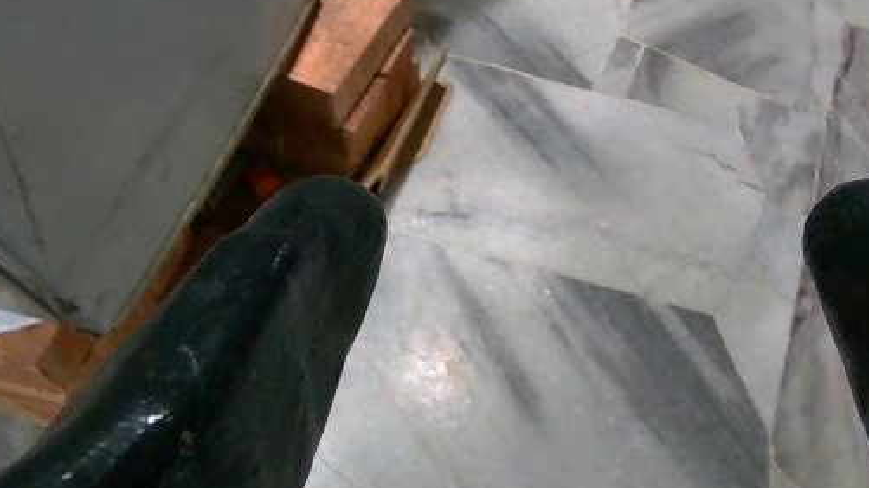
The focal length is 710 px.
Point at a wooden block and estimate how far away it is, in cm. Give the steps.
Location: (366, 12)
Edge pixels: (310, 31), (378, 68)
Span in pixels = sqrt((378 - 310)^2 + (68 - 31)^2) = 77 px
True span ≈ 8.8 cm
Depth = focal length * true span / span in pixels = 710 * 8.8 / 77 = 81.1 cm
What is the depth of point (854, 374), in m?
0.092
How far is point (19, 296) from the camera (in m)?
0.517
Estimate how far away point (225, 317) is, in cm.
6.5
